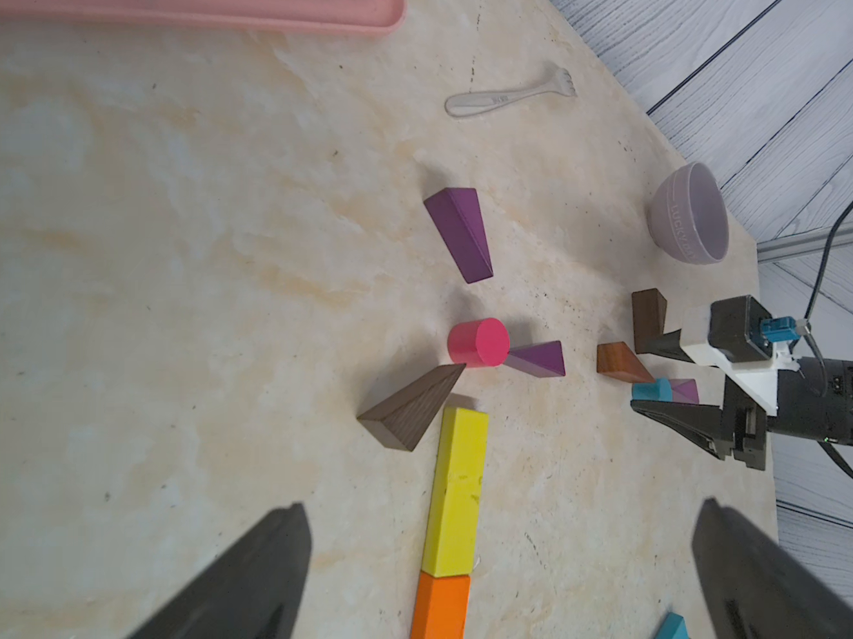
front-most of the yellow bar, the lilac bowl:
yellow bar
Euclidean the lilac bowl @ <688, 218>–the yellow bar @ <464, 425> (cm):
33.5
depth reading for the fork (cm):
35.0
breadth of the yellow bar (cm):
3.0
